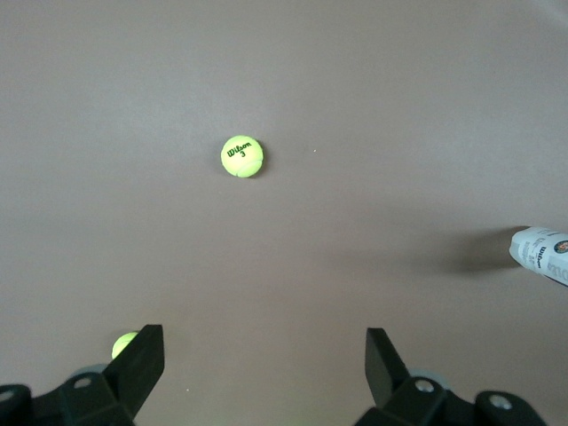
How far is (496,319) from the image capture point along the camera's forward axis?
0.632 metres

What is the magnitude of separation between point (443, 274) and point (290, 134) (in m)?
0.374

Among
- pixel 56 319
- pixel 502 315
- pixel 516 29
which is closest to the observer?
pixel 516 29

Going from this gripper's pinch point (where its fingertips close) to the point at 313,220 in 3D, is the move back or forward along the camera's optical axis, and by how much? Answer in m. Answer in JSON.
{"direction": "forward", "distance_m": 0.454}

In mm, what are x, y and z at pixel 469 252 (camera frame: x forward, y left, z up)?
(615, -329, -64)

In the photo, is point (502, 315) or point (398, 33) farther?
point (502, 315)

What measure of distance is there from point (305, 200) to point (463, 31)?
37.9cm

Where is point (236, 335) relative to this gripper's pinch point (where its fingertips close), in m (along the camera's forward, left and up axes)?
(0.496, 0.086, -0.165)

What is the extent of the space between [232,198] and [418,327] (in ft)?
1.374

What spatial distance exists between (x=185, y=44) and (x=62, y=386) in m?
0.598

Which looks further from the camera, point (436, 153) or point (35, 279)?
point (35, 279)

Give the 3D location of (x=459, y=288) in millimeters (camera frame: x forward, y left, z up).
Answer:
(626, -316, -132)

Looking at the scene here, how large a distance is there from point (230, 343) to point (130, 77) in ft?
1.701

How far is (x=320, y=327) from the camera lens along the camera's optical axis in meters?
0.650

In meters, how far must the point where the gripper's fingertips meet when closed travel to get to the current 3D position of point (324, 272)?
0.477

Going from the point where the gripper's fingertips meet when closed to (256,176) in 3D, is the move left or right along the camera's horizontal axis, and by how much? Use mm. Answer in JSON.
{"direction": "left", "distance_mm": 44}

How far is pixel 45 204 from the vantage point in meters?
0.636

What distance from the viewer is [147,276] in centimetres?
64.9

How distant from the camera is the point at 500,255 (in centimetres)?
61.3

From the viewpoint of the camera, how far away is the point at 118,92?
1.962 feet

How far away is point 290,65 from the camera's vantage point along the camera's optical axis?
1.897 feet

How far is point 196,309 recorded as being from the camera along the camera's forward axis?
0.655 metres

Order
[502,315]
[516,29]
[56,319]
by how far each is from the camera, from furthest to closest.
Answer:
[56,319] > [502,315] > [516,29]

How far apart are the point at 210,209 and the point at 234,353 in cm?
28.4

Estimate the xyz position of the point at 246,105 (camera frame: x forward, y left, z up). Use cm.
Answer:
(59.2, 7.0, 19.2)

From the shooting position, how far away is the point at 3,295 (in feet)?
2.193
